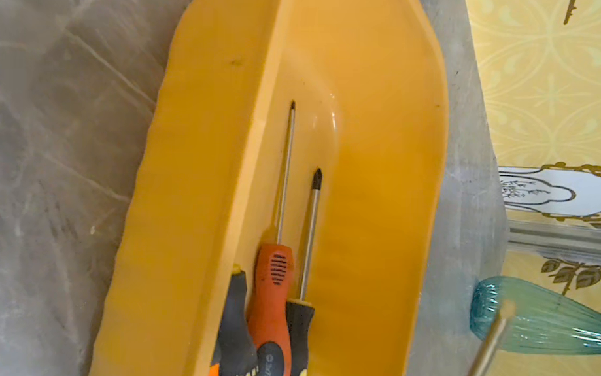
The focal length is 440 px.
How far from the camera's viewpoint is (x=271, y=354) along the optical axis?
0.214 m

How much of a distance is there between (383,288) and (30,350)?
0.611ft

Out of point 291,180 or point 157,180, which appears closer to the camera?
point 157,180

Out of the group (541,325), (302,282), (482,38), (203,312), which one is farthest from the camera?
(541,325)

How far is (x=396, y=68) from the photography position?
0.246 metres

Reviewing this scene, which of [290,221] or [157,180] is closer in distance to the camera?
[157,180]

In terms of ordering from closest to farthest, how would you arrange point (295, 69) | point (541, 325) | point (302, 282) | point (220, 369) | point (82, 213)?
point (82, 213)
point (220, 369)
point (295, 69)
point (302, 282)
point (541, 325)

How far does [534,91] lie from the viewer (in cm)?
64.0

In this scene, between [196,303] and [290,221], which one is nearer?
[196,303]

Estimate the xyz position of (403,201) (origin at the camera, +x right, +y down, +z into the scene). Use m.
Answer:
(0.053, 0.008, 0.264)

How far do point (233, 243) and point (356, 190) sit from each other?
0.541ft

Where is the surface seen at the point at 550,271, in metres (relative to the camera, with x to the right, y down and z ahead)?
(0.413, 0.139, 0.873)

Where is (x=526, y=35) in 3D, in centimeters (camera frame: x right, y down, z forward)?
(24.0, -15.6, 57.6)

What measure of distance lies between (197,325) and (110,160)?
0.073 m

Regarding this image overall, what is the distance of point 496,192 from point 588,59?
7.87 inches

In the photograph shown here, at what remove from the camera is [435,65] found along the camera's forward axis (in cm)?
23.8

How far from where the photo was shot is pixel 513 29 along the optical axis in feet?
1.882

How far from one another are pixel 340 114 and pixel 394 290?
10.1cm

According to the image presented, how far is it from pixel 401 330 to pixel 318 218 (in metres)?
0.075

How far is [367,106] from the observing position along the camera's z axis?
270 mm

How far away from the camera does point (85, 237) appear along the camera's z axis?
0.146 m

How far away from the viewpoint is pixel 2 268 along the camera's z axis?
0.120 metres

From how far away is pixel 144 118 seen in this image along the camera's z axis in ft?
0.545
